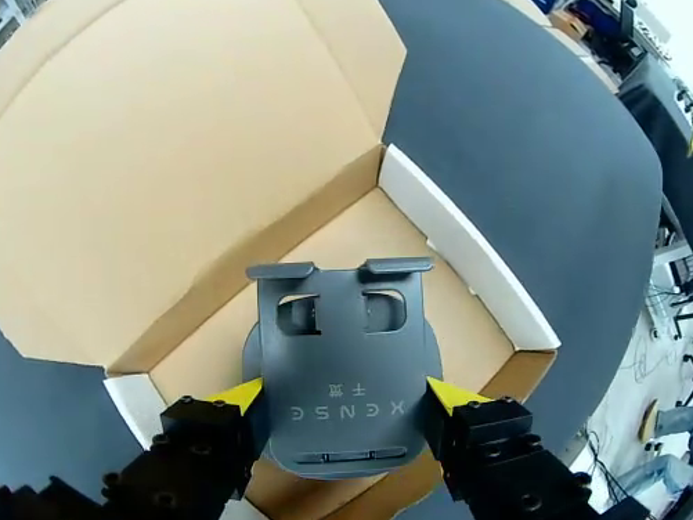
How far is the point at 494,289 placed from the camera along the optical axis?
135 millimetres

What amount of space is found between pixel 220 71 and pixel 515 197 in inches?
7.77

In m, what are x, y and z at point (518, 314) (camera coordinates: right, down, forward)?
(0.087, 0.027, 0.129)

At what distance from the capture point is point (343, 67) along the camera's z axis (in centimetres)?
11.8

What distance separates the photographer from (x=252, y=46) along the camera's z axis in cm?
9.6

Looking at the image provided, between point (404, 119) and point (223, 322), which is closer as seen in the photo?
point (223, 322)

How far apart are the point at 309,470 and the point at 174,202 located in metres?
0.117

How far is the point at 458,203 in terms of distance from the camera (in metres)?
0.178

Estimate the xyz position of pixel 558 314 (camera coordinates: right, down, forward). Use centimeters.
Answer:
(14.8, 3.6, 16.3)

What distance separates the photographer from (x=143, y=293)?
108 millimetres

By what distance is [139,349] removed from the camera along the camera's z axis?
11.9 centimetres

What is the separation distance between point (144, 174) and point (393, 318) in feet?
0.369

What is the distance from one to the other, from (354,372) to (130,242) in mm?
104

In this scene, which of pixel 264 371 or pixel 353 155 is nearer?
pixel 264 371

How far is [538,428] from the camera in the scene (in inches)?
5.58

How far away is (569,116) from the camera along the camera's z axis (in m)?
0.220
